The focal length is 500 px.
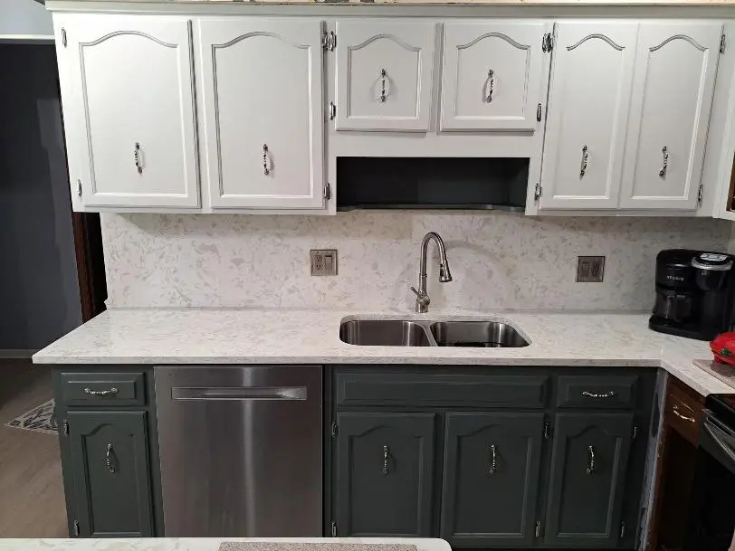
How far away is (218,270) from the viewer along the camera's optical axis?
7.77 ft

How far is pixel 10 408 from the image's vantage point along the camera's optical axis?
3.30 meters

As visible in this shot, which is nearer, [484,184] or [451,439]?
[451,439]

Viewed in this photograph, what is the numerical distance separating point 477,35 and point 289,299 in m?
1.39

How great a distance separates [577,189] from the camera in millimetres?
2016

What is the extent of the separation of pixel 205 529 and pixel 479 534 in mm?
1081

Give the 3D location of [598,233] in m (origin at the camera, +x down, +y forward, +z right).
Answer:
(-0.20, 2.36, 1.09)

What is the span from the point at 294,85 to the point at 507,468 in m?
1.69

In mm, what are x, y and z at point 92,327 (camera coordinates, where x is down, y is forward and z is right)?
(220, 2121, -1169)

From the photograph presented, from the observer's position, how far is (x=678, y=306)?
81.2 inches

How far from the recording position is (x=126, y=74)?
74.8 inches

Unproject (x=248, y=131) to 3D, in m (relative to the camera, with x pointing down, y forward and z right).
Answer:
(-0.57, 1.96, -0.47)

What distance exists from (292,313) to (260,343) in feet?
1.38

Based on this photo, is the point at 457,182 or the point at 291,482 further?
the point at 457,182

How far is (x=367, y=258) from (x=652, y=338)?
1.26 m

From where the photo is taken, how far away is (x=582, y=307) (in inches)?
95.5

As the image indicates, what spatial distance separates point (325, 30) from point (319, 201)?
2.11 feet

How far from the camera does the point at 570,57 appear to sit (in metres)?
1.90

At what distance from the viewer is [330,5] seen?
6.13 ft

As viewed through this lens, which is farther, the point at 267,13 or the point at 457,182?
the point at 457,182

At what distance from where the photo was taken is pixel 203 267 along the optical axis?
2363 millimetres
